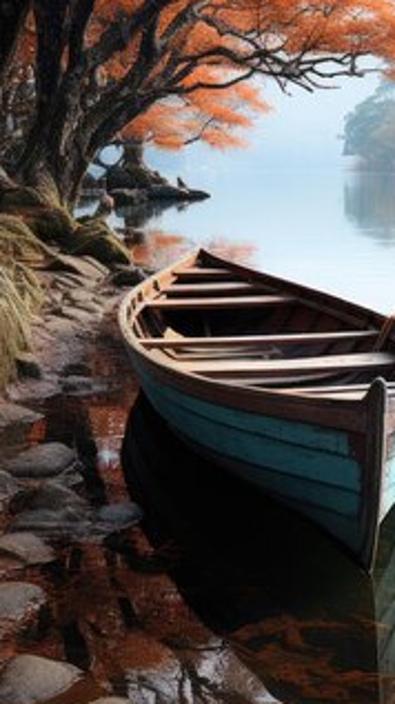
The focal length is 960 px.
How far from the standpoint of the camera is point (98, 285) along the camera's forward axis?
51.0 feet

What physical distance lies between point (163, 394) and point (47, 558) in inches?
73.6

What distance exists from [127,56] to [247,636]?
2901 cm

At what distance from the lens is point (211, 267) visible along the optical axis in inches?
499

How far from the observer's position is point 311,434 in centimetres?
521

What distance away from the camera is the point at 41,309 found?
12471 millimetres

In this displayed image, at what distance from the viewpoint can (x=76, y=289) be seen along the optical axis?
14.1 meters

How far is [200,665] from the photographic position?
450cm

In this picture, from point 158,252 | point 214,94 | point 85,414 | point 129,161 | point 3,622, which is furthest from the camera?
point 129,161

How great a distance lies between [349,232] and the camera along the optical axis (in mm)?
34414

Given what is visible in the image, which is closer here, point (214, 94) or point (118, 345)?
point (118, 345)

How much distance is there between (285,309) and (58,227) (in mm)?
7601

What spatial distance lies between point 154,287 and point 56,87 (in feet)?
25.8

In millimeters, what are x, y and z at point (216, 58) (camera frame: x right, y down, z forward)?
(549, -8361, 27610)

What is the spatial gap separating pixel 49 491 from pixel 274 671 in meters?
2.37

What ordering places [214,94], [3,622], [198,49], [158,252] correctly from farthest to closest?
1. [214,94]
2. [198,49]
3. [158,252]
4. [3,622]

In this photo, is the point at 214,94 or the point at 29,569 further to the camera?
the point at 214,94

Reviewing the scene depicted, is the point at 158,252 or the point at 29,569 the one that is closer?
the point at 29,569

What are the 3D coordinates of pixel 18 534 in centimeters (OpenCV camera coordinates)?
(-104, 106, 571)

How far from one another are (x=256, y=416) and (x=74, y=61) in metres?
12.8

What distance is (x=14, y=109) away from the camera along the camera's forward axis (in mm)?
31441

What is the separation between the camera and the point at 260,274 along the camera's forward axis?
10958mm

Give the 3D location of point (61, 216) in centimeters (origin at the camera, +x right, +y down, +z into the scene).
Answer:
(-235, -234, 1689)
